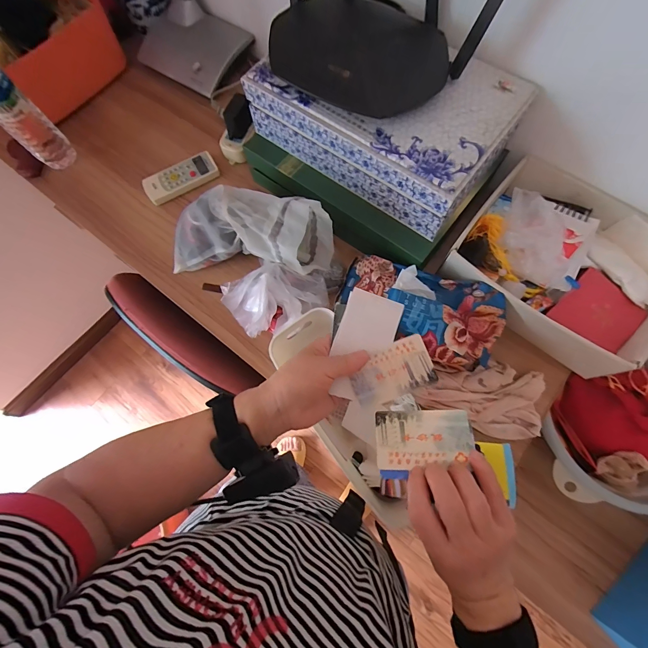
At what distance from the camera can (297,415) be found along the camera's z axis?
12.23 inches

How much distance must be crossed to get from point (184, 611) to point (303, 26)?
62.6 cm

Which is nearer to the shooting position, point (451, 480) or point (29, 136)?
point (451, 480)

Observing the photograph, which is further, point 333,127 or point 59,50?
point 59,50

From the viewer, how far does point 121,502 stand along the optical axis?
266 millimetres

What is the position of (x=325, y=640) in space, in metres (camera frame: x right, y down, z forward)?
(0.001, 0.233, 0.243)

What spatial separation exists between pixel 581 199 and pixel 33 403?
5.685 feet

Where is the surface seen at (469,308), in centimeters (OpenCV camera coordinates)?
(19.5, -2.1, 44.2)

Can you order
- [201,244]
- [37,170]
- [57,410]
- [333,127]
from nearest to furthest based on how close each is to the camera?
1. [333,127]
2. [201,244]
3. [37,170]
4. [57,410]

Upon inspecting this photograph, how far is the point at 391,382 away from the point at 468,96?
1.233 feet

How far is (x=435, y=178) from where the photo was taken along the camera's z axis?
389 millimetres

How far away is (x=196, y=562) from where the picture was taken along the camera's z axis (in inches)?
9.23

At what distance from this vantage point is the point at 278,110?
1.513ft

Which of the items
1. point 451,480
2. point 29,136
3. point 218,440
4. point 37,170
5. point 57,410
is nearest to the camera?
point 451,480

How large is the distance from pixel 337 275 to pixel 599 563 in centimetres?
68.3

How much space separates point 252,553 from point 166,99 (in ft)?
2.741

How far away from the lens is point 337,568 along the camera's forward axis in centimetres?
30.3

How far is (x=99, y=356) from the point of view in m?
1.333

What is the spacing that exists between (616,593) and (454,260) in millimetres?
626

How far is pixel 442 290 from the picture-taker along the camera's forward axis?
1.545ft

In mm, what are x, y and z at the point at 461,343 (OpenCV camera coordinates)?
(184, 26, 440)

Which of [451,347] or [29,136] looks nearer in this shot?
[451,347]

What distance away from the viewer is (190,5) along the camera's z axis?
0.671 m
